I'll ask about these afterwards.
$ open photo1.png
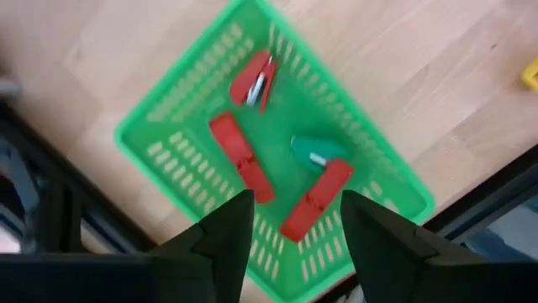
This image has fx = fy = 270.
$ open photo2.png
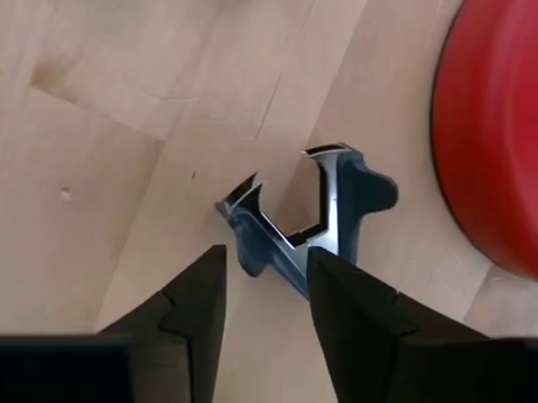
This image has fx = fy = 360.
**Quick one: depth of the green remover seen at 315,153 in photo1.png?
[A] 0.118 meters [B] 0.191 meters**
B

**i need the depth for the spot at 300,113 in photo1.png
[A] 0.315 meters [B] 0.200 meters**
B

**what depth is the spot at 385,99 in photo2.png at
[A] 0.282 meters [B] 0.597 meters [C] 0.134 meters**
C

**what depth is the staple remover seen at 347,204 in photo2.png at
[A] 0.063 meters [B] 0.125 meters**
B

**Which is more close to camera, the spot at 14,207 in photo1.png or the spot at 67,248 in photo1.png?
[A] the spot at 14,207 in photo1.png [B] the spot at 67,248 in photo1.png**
B

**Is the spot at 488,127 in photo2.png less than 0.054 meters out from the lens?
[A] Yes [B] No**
B

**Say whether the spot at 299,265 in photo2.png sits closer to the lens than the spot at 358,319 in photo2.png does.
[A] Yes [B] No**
B

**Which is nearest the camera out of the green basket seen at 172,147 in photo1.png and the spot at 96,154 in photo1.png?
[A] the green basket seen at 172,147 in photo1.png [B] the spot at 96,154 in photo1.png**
A

